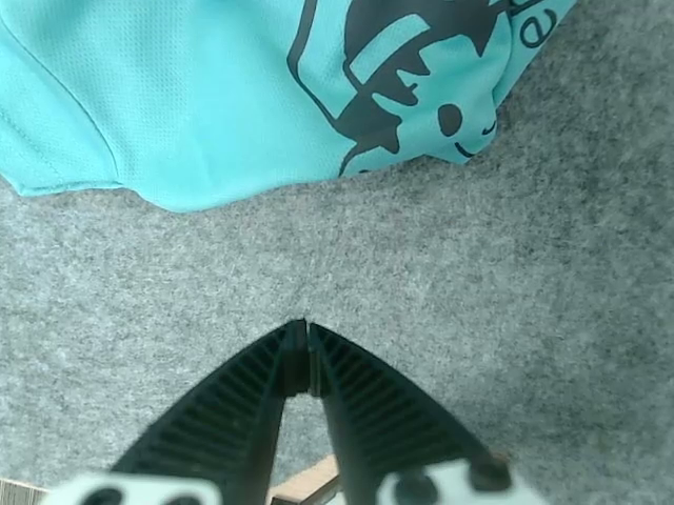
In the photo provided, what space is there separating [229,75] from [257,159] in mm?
28

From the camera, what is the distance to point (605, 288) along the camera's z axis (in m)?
0.211

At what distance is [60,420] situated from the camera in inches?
9.26

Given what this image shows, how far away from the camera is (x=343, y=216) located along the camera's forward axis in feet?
0.661

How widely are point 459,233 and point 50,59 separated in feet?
0.533

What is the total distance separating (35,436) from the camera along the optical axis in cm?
23.8

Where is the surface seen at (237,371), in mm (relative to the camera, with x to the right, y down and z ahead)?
(-23, 28, 110)

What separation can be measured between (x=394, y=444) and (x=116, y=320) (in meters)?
0.173

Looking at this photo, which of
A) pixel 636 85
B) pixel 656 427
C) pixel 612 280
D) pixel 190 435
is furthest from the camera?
pixel 656 427

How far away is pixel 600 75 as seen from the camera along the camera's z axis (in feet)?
0.600

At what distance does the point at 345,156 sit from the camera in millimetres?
146

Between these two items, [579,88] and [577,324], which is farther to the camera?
[577,324]

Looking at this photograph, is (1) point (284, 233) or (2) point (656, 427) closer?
(1) point (284, 233)

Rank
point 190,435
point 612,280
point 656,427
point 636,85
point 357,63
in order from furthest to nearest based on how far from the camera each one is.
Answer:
point 656,427, point 612,280, point 636,85, point 357,63, point 190,435

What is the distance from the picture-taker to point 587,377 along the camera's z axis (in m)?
0.225

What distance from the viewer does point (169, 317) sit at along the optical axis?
218 millimetres

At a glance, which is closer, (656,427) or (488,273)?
(488,273)

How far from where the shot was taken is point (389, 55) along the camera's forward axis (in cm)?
16.3

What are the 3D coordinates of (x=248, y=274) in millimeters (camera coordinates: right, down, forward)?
(-38, 9, 211)

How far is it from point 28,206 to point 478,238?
192 millimetres

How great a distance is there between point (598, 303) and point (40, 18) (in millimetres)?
239

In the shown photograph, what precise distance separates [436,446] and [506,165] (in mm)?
140

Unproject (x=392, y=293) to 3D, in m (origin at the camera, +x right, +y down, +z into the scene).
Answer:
(0.026, 0.018, 0.212)
